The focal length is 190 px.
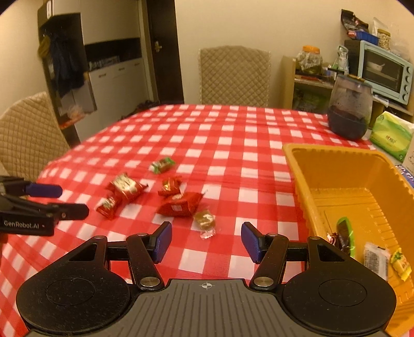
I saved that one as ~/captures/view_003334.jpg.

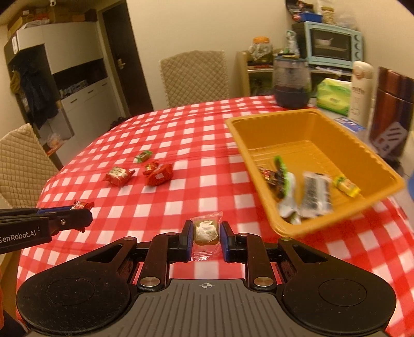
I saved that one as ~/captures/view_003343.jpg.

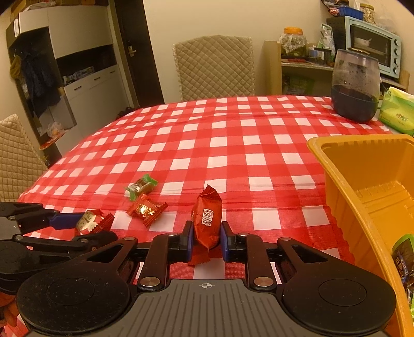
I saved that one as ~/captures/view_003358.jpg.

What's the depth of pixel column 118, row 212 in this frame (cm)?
Around 22.4 cm.

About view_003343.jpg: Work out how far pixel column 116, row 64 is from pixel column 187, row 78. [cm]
Around 235.7 cm.

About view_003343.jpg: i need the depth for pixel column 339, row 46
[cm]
Around 81.0 cm.

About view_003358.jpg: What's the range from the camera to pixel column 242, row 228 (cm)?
Around 18.4 cm.

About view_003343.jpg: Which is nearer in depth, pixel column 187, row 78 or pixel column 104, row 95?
Pixel column 187, row 78.

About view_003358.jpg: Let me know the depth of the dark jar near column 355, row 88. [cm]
Around 28.3 cm.

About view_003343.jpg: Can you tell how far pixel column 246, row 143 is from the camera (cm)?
Around 37.8 cm.

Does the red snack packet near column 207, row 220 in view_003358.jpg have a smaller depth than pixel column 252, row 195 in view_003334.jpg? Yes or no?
Yes.

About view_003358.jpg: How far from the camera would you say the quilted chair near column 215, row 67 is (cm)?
Around 92.2 cm.

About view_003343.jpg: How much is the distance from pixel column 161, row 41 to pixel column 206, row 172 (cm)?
Around 132.9 cm.

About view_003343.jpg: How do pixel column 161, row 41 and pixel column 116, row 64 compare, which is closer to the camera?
Pixel column 161, row 41.

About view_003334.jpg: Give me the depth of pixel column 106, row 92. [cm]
Around 203.2 cm.

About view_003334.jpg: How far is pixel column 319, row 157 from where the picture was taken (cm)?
Around 25.1 cm.

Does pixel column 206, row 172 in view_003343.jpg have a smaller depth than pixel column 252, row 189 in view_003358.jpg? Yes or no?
No.

